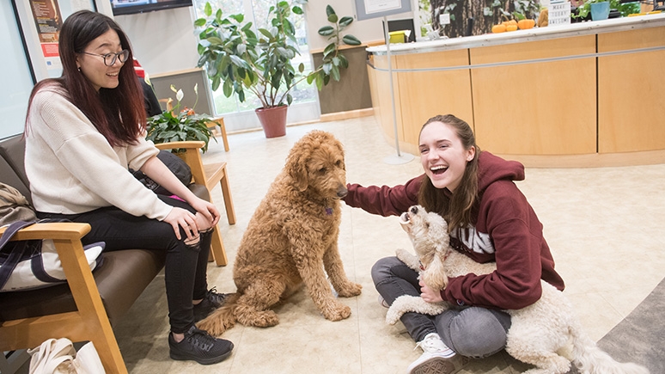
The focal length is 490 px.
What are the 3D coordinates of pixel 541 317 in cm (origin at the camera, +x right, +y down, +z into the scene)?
(71, 44, 166)

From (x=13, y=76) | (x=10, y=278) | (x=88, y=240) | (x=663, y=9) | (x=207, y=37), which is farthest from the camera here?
(x=207, y=37)

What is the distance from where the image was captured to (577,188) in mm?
3633

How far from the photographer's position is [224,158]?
20.7 ft

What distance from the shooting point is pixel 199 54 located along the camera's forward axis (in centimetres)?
778

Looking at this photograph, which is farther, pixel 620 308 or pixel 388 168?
pixel 388 168

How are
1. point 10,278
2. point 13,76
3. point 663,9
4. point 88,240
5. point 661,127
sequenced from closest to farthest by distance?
point 10,278 < point 88,240 < point 13,76 < point 661,127 < point 663,9

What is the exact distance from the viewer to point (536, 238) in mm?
1736

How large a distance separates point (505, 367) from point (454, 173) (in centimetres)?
76

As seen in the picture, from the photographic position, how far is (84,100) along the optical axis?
1927 millimetres

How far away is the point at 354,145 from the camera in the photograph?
19.9ft

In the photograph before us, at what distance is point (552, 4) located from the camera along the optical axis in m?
4.34

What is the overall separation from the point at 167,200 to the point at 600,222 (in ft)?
8.32

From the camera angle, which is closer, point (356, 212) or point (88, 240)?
point (88, 240)

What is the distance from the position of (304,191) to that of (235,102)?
6555mm

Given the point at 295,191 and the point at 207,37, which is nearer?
the point at 295,191

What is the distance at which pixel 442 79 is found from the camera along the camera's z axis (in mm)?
4516

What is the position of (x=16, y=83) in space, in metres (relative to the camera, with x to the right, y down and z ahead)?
(-2.10, -0.69, 3.25)

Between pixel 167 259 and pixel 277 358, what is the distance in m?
0.63

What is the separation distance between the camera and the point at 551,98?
3.98m

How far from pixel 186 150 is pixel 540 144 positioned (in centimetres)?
289

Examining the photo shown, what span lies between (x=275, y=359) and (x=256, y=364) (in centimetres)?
8

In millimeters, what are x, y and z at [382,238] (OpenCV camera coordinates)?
(331, 339, 3219)
